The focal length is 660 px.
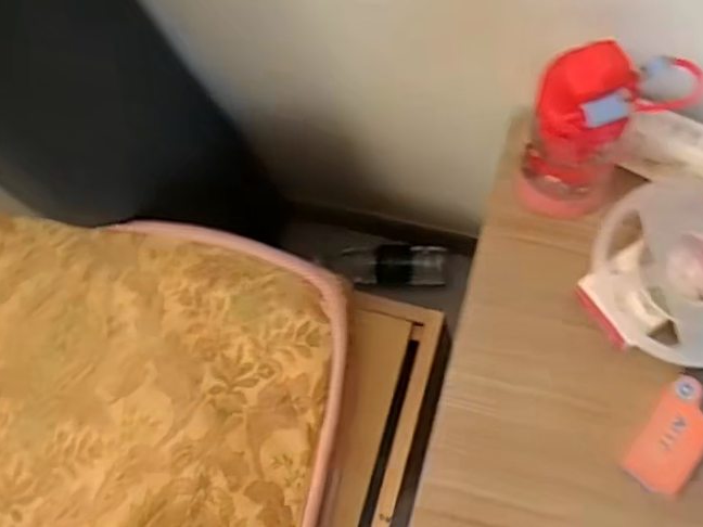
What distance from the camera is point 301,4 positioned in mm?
694

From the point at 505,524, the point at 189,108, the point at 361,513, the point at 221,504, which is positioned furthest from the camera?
the point at 189,108

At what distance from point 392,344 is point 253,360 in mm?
165

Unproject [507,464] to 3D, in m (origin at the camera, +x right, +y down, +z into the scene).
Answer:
(0.130, 0.168, 0.544)

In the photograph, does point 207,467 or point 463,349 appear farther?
point 207,467

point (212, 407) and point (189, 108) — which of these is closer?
point (212, 407)

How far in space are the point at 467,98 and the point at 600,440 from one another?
15.77 inches

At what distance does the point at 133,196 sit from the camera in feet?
2.290

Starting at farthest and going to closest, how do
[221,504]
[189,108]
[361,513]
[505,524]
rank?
[189,108] > [361,513] > [221,504] > [505,524]

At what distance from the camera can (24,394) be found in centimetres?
66.7

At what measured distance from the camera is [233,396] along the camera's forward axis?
2.089 feet

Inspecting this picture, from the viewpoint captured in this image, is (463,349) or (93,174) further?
(93,174)

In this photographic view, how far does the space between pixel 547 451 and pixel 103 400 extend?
0.412 m

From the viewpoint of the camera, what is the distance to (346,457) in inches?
27.51

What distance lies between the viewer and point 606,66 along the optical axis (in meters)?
0.412

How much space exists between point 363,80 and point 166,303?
323mm

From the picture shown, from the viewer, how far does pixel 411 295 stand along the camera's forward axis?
1.085 m

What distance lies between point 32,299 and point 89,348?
0.090 meters

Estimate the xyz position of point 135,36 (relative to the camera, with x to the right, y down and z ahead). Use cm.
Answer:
(-20.8, -21.9, 65.4)

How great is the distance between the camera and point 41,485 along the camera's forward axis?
645mm

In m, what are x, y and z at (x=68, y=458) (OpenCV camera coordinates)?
(-0.264, 0.182, 0.640)

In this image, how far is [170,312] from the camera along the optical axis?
662 mm

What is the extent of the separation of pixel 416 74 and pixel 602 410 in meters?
0.410
